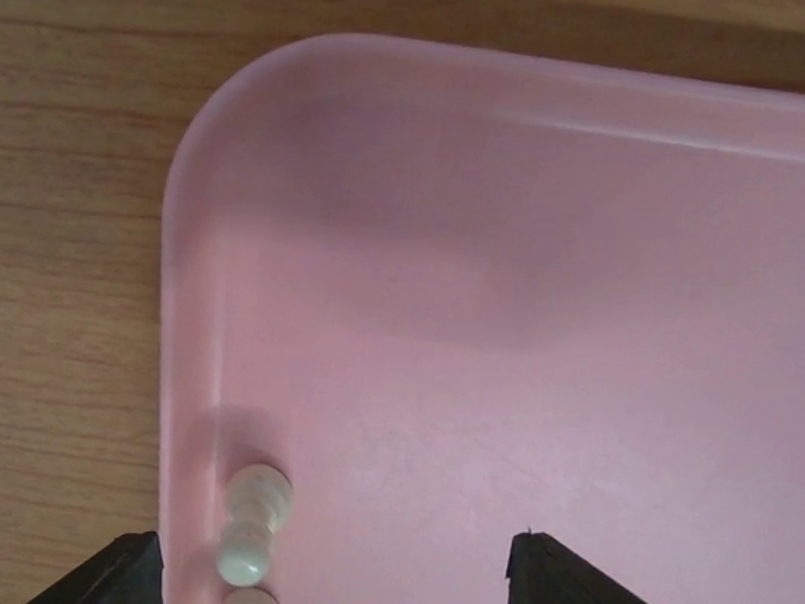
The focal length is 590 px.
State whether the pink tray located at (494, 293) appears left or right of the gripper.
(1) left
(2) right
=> (2)
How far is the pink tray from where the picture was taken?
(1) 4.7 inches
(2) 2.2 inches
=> (1)
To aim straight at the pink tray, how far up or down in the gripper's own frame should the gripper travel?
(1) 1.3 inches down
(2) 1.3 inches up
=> (2)
